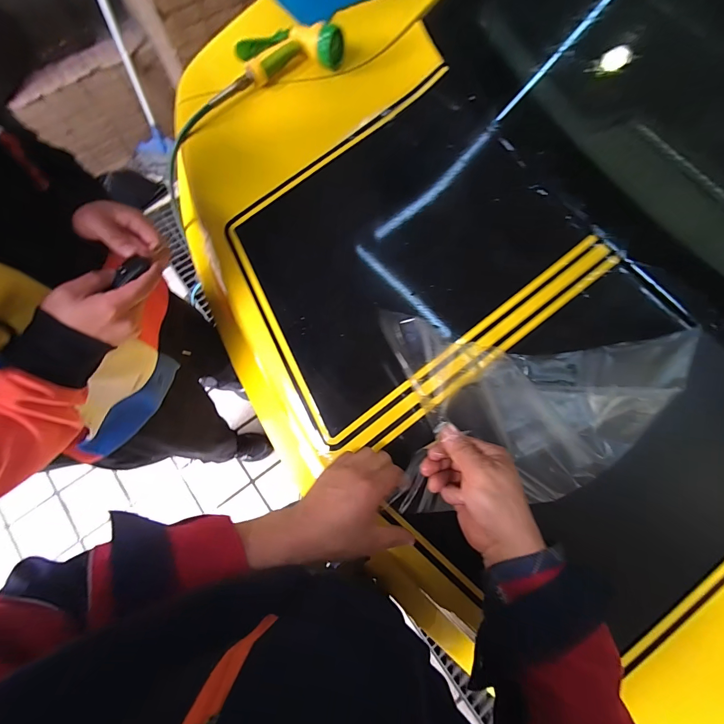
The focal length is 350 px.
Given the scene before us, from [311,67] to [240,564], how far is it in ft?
2.563

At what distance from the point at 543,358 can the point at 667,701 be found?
566mm

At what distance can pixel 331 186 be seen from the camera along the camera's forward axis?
0.566 meters

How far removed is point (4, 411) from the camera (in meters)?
0.373

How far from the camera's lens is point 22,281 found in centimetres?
38.2

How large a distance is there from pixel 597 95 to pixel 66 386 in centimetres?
85.5

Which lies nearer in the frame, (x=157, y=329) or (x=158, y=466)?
(x=157, y=329)

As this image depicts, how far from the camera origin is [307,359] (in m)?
0.519

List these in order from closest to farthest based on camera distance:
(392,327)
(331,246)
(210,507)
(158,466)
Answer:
1. (392,327)
2. (331,246)
3. (210,507)
4. (158,466)

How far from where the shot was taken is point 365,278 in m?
0.536

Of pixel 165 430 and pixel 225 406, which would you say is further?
pixel 225 406

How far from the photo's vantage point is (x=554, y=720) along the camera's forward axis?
27.5cm

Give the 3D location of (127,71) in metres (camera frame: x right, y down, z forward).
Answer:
(-1.025, -1.266, 1.539)

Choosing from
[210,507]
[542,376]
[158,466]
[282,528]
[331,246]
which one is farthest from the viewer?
[158,466]

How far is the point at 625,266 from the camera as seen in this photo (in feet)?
1.656

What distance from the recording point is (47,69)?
58.57 inches

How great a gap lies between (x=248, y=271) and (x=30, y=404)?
313 millimetres

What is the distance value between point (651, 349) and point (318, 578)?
0.507 metres

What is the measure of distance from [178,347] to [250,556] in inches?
19.00

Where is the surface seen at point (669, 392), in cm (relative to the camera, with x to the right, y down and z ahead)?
(41.6, 4.1, 47.7)

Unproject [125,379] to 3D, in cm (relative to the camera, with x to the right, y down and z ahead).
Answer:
(-35.8, 2.7, 53.4)

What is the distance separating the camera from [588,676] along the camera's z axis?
27.6cm
